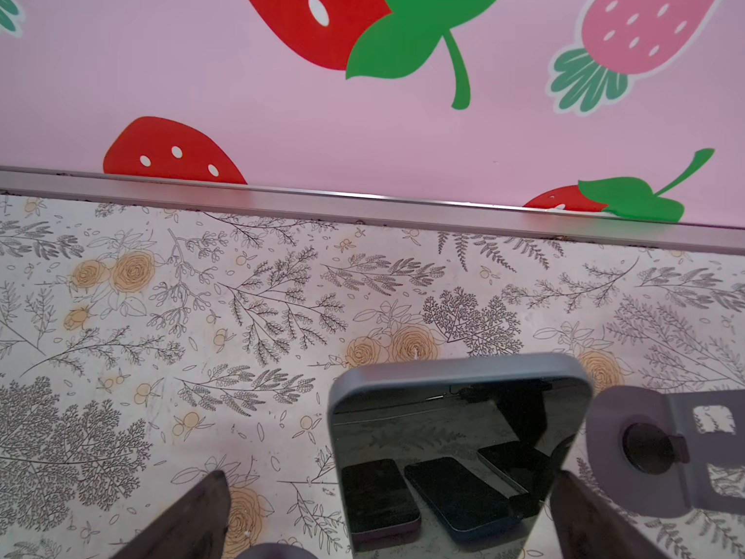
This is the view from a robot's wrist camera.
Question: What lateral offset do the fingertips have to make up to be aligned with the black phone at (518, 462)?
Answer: Looks like 4 cm right.

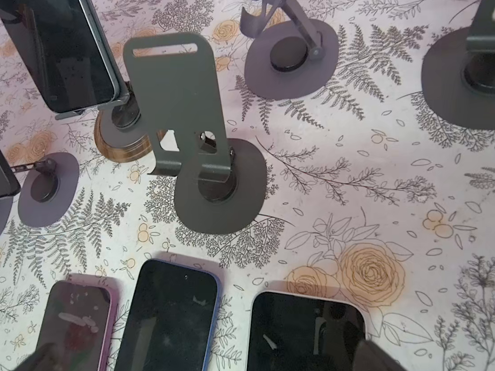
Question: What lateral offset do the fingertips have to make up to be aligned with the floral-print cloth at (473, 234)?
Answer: Looks like 16 cm right.

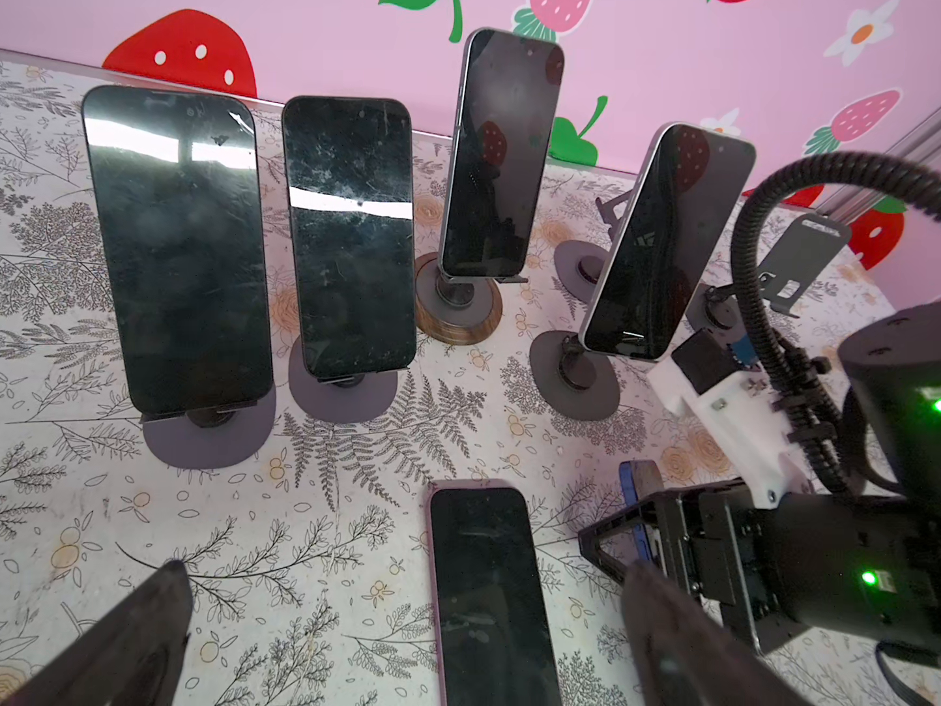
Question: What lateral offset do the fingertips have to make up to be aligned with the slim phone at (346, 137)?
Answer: Looks like 3 cm left.

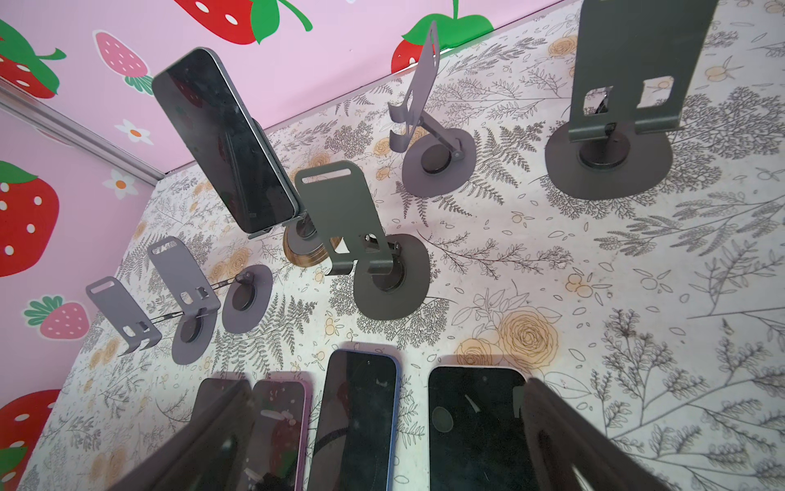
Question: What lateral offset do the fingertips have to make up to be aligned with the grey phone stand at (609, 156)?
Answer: Looks like 18 cm right.

